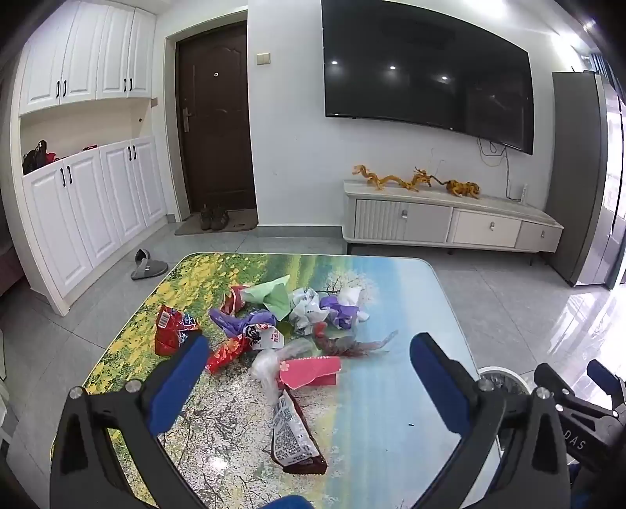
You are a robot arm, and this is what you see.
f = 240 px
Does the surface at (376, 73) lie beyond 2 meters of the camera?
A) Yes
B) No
B
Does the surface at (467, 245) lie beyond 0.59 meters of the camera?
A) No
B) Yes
B
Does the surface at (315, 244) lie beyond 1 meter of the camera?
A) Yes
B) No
A
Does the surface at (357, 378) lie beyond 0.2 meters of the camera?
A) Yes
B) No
A
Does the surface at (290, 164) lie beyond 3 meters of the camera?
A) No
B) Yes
A
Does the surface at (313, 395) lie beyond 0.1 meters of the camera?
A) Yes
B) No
A
